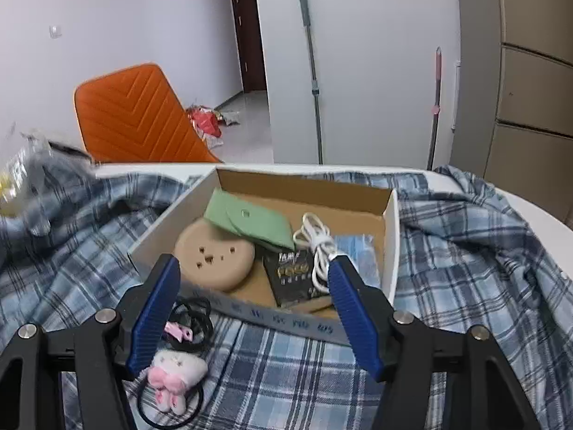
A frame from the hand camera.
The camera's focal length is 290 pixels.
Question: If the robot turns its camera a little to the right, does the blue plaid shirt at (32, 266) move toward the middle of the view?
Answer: No

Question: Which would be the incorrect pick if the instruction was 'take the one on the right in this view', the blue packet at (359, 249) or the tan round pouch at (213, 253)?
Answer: The tan round pouch

